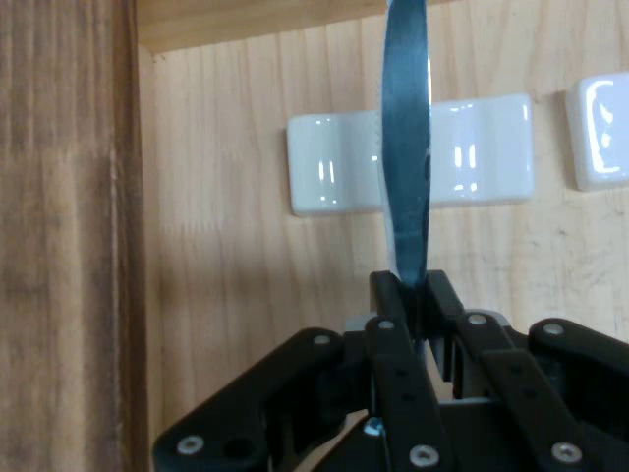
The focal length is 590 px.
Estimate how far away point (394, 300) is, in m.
0.171
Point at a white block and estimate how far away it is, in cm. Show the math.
Position in the image: (597, 102)
Opposite edges: (597, 76), (597, 188)
Apparent size = 188 - 76 = 112 px
Real size ≈ 4.5 cm
Depth = focal length × real size / apparent size = 590 × 4.5 / 112 = 23.7 cm
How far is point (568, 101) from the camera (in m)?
0.252
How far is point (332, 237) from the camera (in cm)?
27.2
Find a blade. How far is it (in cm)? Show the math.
Position in the image: (407, 66)
Opposite edges: (382, 144), (429, 144)
Apparent size = 429 - 382 = 47 px
Real size ≈ 1.4 cm
Depth = focal length × real size / apparent size = 590 × 1.4 / 47 = 17.6 cm
